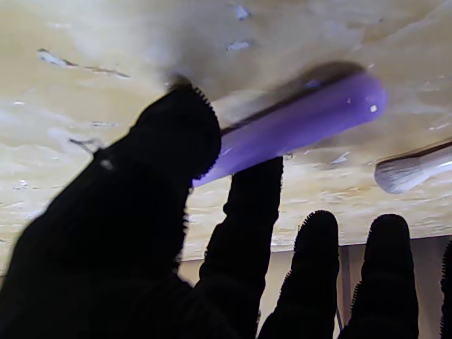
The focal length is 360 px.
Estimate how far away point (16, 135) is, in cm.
12.8
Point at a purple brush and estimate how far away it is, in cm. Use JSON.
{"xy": [346, 104], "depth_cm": 10.9}
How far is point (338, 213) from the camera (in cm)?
29.4
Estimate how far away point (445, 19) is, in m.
0.090
